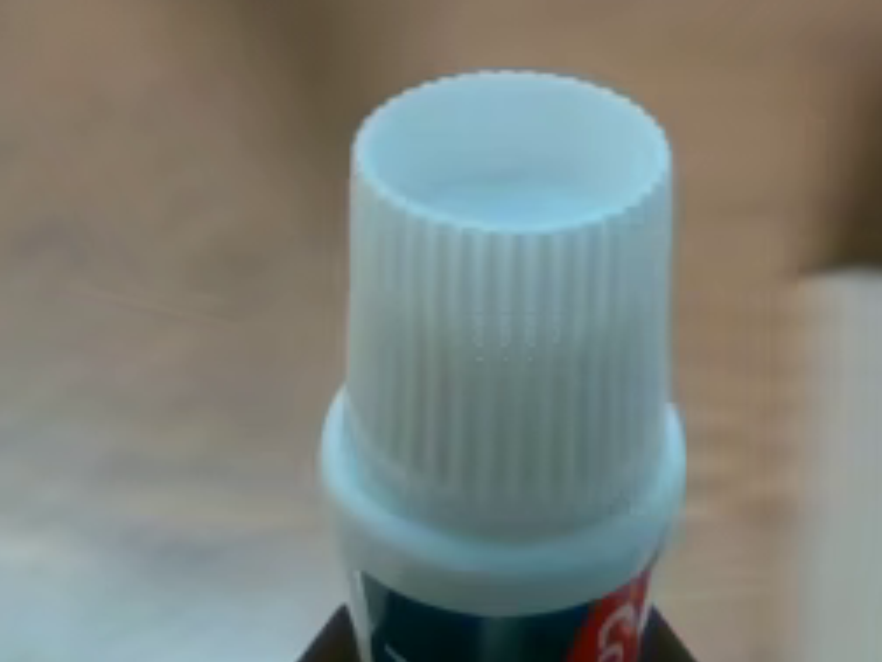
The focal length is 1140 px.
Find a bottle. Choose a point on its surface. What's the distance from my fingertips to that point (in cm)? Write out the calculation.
Where the fingertips would meet: pixel (460, 654), depth ≈ 9.5 cm
Bottle: pixel (505, 453), depth ≈ 5.2 cm
Forward = object depth - fingertip depth = 5.2 - 9.5 = -4.3 cm
Right of the fingertips ≈ 0.3 cm
Down from the fingertips ≈ -2.5 cm
Distance = √(forward² + right² + down²) = √((-4.3)² + 0.3² + (-2.5)²) = 5.0 cm
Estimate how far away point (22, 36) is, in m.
0.271
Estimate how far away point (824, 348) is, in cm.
32.8
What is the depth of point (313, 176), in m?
0.290
